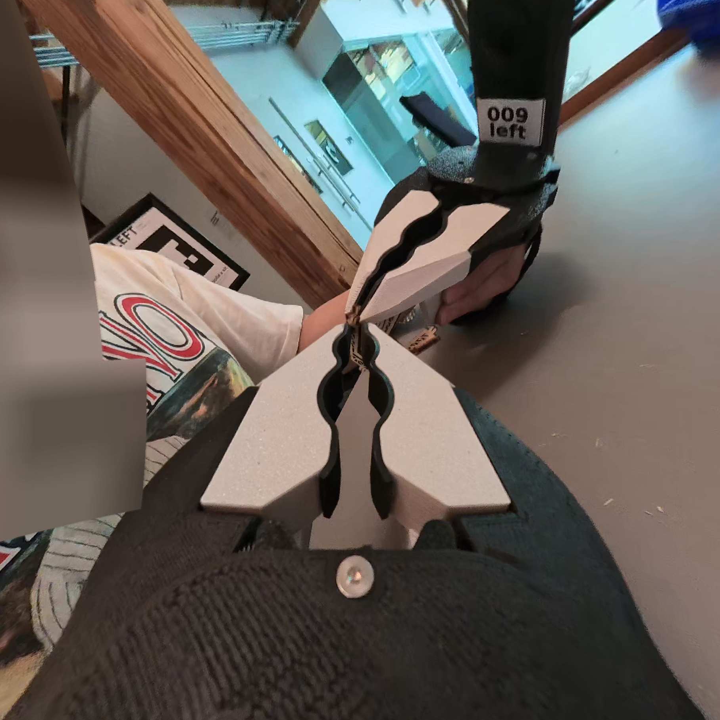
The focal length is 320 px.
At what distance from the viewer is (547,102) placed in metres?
0.170

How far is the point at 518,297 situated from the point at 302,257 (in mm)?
698

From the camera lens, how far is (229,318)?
0.401 meters

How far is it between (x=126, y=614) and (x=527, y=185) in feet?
0.725

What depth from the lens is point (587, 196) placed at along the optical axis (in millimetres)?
289

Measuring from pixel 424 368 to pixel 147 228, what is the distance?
94.0cm

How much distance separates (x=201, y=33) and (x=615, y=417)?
15.172 ft

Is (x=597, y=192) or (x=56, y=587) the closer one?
(x=56, y=587)

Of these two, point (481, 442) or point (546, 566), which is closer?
point (546, 566)

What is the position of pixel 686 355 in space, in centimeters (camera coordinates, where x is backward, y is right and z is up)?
(-13.6, 13.6, 0.2)

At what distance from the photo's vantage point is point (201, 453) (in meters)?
0.073

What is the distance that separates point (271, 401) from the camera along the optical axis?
88 mm

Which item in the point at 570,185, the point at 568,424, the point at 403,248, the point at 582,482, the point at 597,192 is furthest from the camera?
the point at 570,185

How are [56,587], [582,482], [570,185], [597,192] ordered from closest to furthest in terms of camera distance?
[582,482] → [56,587] → [597,192] → [570,185]

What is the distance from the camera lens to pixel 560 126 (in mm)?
515

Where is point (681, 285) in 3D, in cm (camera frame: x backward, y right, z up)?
(-16.1, 16.0, 3.8)

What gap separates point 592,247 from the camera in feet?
0.759

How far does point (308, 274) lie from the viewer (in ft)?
2.887

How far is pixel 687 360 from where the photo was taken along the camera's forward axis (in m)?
0.135

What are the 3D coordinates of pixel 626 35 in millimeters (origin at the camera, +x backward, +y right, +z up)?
(-545, 456, 556)

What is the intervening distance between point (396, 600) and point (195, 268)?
951 millimetres

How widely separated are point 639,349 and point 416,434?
0.459 feet
